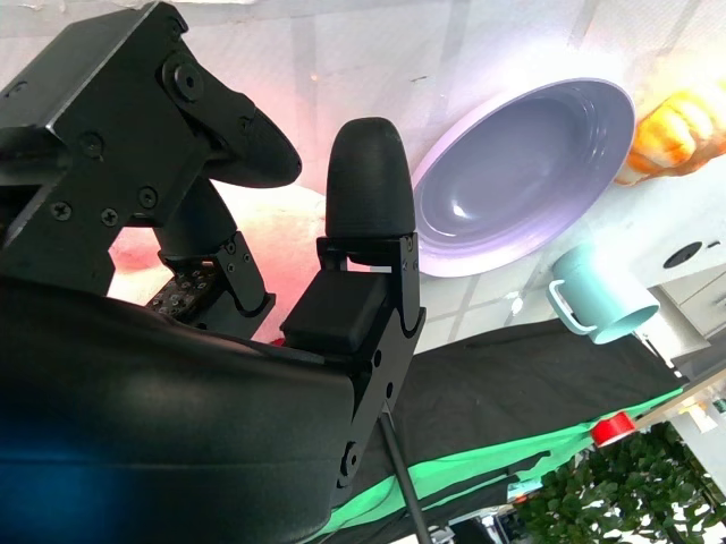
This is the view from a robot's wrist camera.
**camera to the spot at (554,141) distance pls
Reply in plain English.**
The spot at (554,141) appears at a camera distance of 0.341 meters.

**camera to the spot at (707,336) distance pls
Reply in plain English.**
The spot at (707,336) appears at a camera distance of 2.083 meters.

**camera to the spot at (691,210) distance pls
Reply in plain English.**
The spot at (691,210) appears at a camera distance of 0.539 meters.

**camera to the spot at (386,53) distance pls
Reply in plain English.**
The spot at (386,53) appears at a camera distance of 0.243 meters.

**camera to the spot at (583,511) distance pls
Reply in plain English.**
The spot at (583,511) appears at a camera distance of 4.298 meters.

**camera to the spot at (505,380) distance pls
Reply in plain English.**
The spot at (505,380) appears at a camera distance of 0.987 meters.

